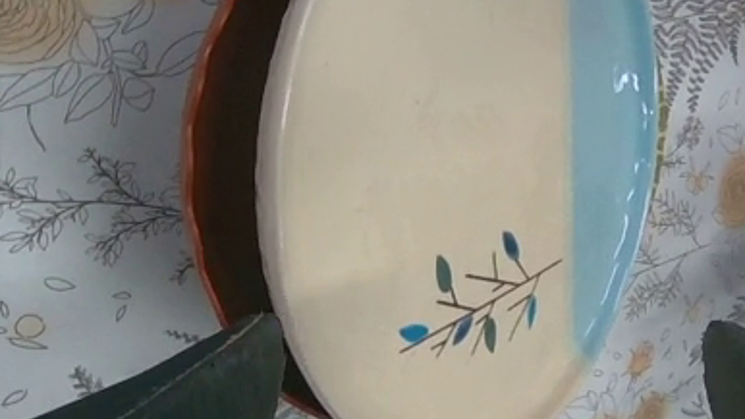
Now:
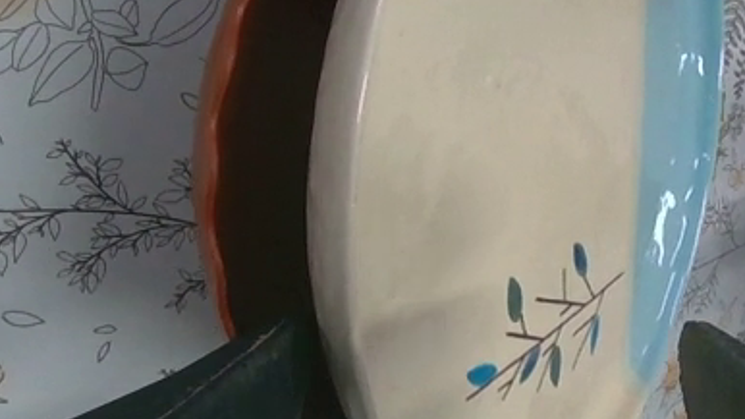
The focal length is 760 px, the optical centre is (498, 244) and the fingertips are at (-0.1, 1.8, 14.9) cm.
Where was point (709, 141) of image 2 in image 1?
[648, 149]
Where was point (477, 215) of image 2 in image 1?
[401, 203]
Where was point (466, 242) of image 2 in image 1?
[391, 224]
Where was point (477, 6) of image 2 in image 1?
[393, 42]
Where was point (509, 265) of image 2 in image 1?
[436, 245]
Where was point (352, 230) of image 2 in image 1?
[282, 209]
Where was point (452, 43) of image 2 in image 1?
[371, 71]
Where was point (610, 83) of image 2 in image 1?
[532, 100]
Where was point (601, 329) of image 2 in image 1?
[538, 307]
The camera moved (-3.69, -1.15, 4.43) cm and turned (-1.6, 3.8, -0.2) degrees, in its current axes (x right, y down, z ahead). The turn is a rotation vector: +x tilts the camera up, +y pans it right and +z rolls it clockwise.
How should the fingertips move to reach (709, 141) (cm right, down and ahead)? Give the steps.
In image 1: (648, 149)
Lens distortion: small
Without the rotation = (648, 149) rotated by (1.6, -3.8, 0.2) degrees = (597, 129)
Parallax in x = 597 - 709 = -112 px
Pixels from centre = 597 - 498 = 99 px
Depth = (focal length × move right - pixels from centre × move ahead) / parallax = (760 × (-3.69) - 99 × 4.43) / (-112) = (-2804.4 - 438.57) / (-112) = -3242.97 / (-112) = 29.0 cm
Right of the camera = (x - centre x) × depth / focal length = (709 - 498) × 29.0 / 760 = 8.1 cm
Down from the camera = (y - centre y) × depth / focal length = (141 - 244) × 29.0 / 760 = -3.9 cm
Offset = (right, down, depth) - fingertips = (8.1, -3.9, 29.0) - (-0.1, 1.8, 14.9) = (8.2, -5.7, 14.1) cm
Would closing now pinch that exact spot? no
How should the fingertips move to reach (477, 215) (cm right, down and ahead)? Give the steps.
In image 1: (401, 203)
Lens distortion: small
Without the rotation = (401, 203) rotated by (1.6, -3.8, 0.2) degrees = (349, 181)
Parallax in x = 349 - 477 = -128 px
Pixels from centre = 349 - 498 = -149 px
Depth = (focal length × move right - pixels from centre × move ahead) / parallax = (760 × (-3.69) - (-149) × 4.43) / (-128) = (-2804.4 - (-660.07)) / (-128) = -2144.33 / (-128) = 16.8 cm
Right of the camera = (x - centre x) × depth / focal length = (477 - 498) × 16.8 / 760 = -0.5 cm
Down from the camera = (y - centre y) × depth / focal length = (215 - 244) × 16.8 / 760 = -0.6 cm
Offset = (right, down, depth) - fingertips = (-0.5, -0.6, 16.8) - (-0.1, 1.8, 14.9) = (-0.4, -2.4, 1.9) cm
Would closing now pinch that exact spot? no
